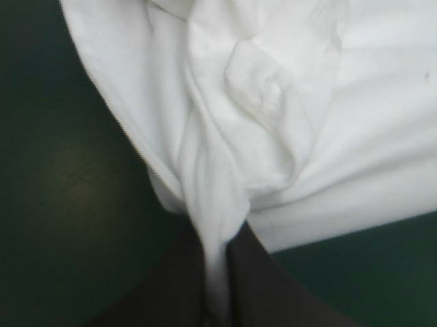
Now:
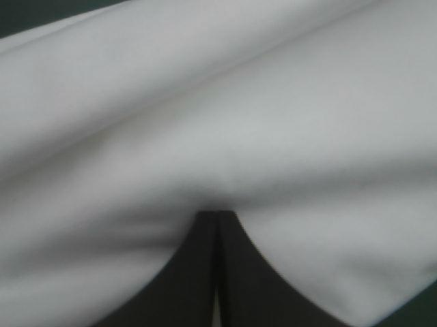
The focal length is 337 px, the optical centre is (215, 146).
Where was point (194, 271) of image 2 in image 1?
on the gripper
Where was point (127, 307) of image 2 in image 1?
on the gripper
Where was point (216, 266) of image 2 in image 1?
on the gripper
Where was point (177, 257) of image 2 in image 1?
on the gripper
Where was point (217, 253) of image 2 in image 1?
on the gripper
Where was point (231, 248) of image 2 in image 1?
on the gripper
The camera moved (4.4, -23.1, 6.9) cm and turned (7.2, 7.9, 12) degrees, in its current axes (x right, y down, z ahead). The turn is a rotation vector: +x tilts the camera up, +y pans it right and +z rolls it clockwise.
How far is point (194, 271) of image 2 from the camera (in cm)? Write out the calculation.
Same point in image 1: it moves with the camera, so can't triangulate
Depth ≈ 7.9 cm
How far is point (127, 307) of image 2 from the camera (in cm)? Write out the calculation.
Same point in image 1: it moves with the camera, so can't triangulate
Depth ≈ 6.4 cm
